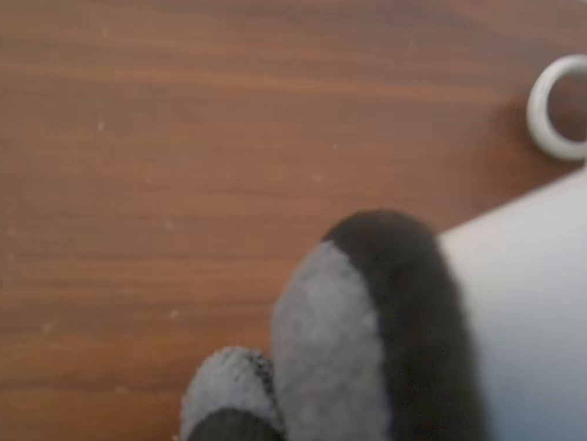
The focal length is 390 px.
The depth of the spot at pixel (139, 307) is 112 mm.
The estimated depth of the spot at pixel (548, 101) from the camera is 229 mm.
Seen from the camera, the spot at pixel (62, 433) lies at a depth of 92 mm.
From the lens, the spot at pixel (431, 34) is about 212 mm away.
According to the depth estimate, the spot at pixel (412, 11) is 211 mm from the camera.
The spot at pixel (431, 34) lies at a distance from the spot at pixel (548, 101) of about 72 mm.
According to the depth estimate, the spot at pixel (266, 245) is 136 mm from the camera.
